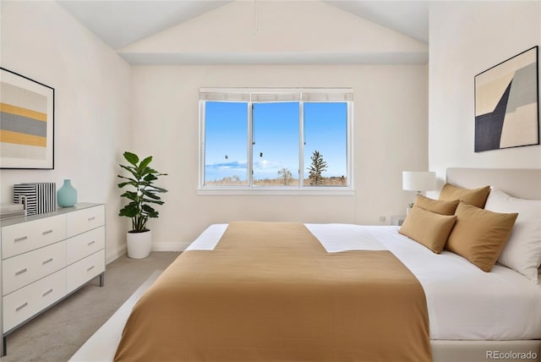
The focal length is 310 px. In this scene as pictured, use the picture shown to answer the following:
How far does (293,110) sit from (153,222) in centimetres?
260

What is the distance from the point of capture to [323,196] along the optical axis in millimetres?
4379

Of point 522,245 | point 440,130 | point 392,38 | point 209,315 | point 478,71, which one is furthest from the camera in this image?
point 392,38

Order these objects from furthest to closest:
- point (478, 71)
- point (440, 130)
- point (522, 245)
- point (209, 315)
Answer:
point (440, 130) → point (478, 71) → point (522, 245) → point (209, 315)

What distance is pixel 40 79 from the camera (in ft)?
8.97

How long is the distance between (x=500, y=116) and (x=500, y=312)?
148cm

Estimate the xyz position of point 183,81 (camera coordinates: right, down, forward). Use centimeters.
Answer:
(-125, -142, 436)

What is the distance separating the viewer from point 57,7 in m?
2.94

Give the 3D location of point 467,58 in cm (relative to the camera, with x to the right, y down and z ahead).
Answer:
(172, -107, 267)

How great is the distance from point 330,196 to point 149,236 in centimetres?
254

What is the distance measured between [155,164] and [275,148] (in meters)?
1.73

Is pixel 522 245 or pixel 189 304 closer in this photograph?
pixel 189 304

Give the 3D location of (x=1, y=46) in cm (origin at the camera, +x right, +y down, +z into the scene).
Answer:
(-205, -102, 232)

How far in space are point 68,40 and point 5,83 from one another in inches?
41.4

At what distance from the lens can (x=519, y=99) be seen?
6.81 feet

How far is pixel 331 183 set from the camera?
4.50 m

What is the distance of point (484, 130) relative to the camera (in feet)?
7.92

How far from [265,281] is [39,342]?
1.70m

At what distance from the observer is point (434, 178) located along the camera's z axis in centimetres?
301

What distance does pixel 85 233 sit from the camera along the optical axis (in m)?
2.71

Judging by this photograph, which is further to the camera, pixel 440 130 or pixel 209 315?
pixel 440 130

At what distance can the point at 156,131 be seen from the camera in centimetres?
438

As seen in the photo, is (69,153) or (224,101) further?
(224,101)
